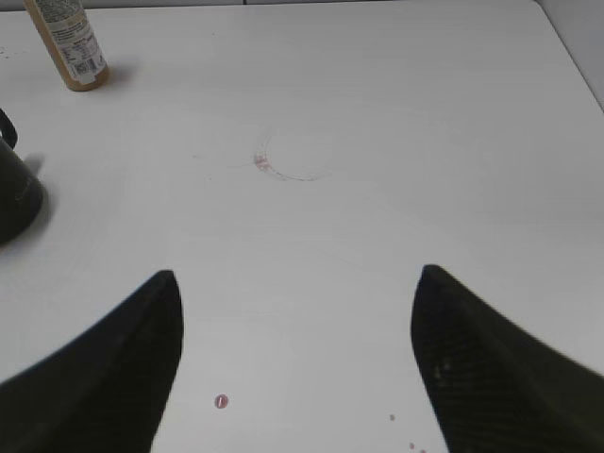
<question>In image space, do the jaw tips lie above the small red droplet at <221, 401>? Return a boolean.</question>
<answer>True.</answer>
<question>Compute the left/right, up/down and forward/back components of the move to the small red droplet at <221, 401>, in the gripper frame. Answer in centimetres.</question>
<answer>Left: 5.1 cm; down: 17.4 cm; forward: 13.4 cm.</answer>
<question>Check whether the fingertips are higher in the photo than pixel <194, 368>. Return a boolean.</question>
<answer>True.</answer>
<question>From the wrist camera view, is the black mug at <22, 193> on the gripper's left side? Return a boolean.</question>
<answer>True</answer>
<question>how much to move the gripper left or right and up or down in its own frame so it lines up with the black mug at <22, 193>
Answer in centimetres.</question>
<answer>Left: 22.5 cm; down: 7.6 cm.</answer>
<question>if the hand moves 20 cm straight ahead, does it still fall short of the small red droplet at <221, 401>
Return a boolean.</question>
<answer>False</answer>
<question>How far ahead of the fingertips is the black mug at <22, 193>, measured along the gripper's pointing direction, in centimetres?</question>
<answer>About 26.5 cm.</answer>
